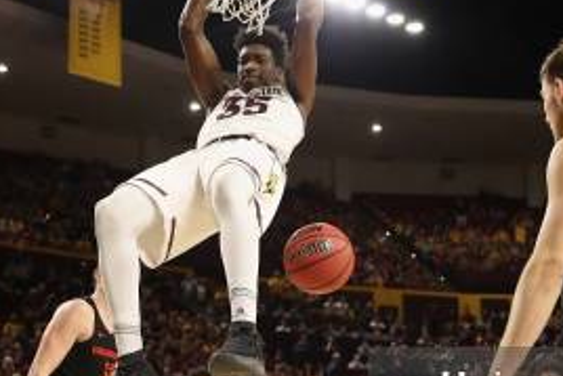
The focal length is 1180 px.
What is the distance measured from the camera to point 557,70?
372cm

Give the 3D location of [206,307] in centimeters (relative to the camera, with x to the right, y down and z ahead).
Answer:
(-165, 264, 2589)

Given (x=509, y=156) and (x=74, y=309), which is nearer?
(x=74, y=309)

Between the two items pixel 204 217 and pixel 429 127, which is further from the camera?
pixel 429 127

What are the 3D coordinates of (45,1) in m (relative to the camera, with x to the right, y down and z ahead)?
(-4.44, -3.50, 22.31)

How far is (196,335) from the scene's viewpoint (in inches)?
923

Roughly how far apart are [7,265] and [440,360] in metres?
9.59

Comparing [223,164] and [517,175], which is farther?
[517,175]

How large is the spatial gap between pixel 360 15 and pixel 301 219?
767cm

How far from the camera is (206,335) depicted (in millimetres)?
24071

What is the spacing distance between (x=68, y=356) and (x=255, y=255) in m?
2.30

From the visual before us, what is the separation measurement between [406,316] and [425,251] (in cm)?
251

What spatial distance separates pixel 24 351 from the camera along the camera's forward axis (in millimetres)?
20281

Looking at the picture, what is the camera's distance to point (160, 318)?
23.6 metres

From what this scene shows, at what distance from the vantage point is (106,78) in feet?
55.2

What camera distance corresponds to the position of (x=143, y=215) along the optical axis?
14.1 feet

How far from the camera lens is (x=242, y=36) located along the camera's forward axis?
16.7ft

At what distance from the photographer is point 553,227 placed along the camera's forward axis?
3232 millimetres

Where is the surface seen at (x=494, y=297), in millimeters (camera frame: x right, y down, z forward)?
(5627, 2888, 31136)

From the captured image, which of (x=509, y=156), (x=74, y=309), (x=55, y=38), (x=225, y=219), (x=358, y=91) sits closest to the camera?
(x=225, y=219)

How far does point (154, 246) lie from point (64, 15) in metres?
19.0

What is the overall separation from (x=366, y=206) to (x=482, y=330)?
5.70 meters

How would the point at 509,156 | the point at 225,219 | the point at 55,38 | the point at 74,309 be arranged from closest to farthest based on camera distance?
the point at 225,219, the point at 74,309, the point at 55,38, the point at 509,156
